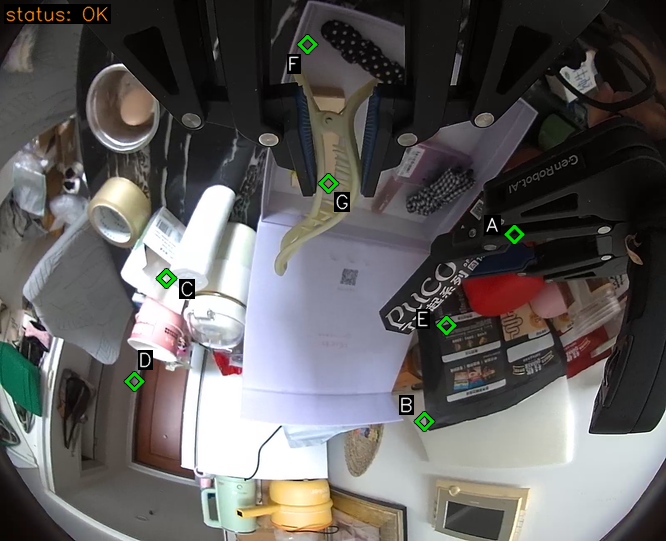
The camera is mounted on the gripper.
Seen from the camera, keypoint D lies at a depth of 2190 mm.
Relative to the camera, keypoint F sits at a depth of 169 mm.
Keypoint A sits 95 mm from the camera.
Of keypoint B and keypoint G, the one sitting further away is keypoint B.
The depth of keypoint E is 305 mm.
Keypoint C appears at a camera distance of 307 mm.
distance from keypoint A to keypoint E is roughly 240 mm
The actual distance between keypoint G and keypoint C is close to 315 mm.
